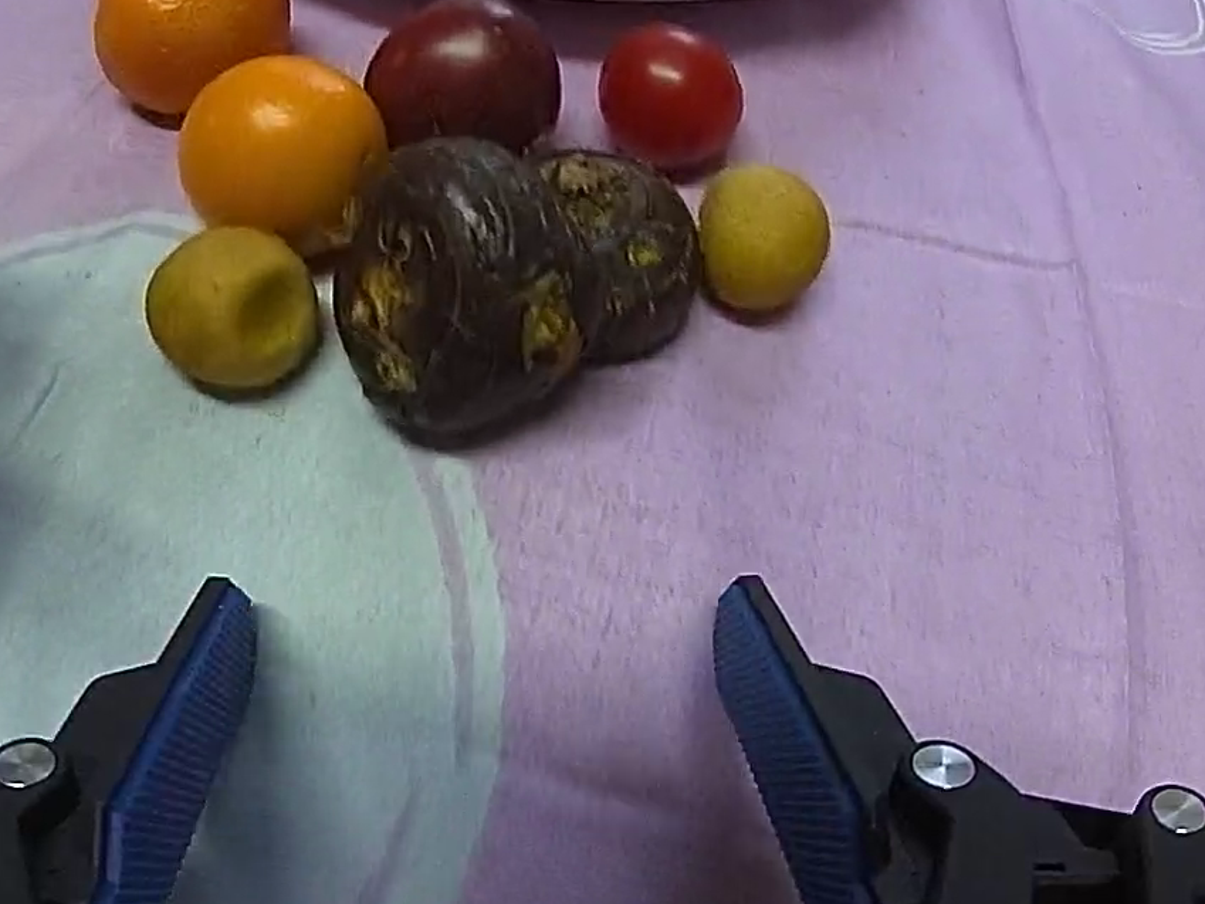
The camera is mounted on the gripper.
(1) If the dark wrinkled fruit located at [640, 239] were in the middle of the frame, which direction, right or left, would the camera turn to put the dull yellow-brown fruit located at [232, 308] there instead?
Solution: left
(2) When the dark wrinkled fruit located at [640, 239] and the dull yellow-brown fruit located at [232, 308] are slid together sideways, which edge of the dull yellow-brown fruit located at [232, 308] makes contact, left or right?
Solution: right
